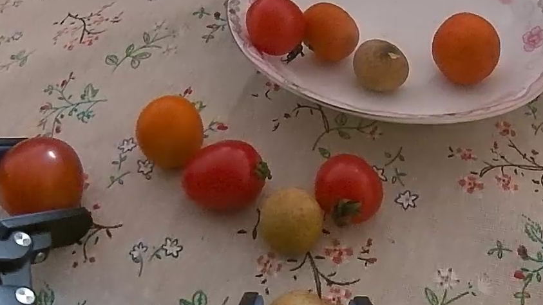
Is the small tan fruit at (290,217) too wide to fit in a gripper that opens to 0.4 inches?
Yep.
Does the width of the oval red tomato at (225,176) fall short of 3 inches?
Yep.
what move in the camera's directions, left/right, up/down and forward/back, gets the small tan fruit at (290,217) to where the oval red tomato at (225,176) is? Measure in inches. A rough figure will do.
left 1, up 1, forward 0
